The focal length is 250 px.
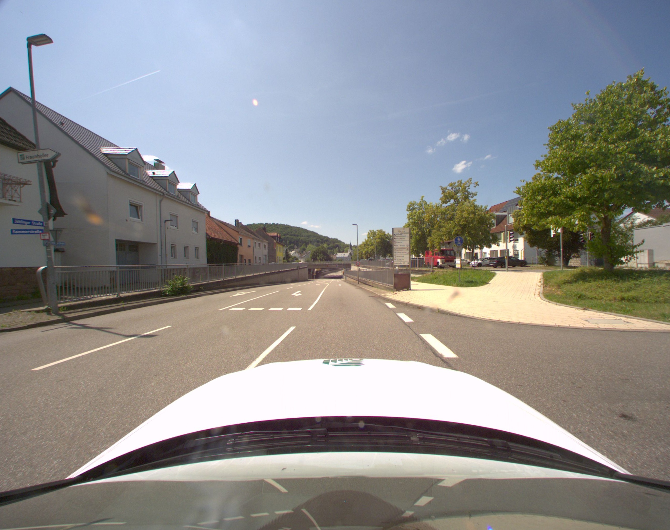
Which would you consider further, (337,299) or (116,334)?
(337,299)

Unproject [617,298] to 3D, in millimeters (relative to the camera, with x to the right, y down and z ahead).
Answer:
(8456, 1055, 7642)

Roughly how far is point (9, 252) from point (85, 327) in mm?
9548

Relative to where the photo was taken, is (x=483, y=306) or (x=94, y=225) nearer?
(x=483, y=306)

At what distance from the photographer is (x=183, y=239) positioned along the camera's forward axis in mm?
25227

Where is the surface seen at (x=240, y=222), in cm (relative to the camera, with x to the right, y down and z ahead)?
(-2277, -919, 5763)

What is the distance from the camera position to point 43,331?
6275 mm

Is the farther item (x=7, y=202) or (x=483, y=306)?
(x=7, y=202)

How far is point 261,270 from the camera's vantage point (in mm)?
30968

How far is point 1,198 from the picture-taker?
433 inches

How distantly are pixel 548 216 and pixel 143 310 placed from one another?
17.1 metres

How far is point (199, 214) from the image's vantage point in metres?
28.6

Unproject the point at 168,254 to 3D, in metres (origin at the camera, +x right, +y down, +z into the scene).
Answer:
(-15.58, -0.77, 22.77)

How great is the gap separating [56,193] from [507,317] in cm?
2111

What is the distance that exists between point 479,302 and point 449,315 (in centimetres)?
225

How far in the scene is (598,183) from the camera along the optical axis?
9.43m

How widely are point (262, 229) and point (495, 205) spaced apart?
5908 centimetres

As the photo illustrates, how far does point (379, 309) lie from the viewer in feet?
31.8

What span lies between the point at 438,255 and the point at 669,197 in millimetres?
19851

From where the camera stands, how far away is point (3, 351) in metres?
4.65

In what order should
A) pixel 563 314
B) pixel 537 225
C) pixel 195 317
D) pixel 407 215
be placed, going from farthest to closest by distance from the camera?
pixel 407 215 > pixel 537 225 > pixel 195 317 > pixel 563 314

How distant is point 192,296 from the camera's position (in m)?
14.0

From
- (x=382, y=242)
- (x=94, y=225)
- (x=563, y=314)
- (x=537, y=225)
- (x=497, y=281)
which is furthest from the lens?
(x=382, y=242)
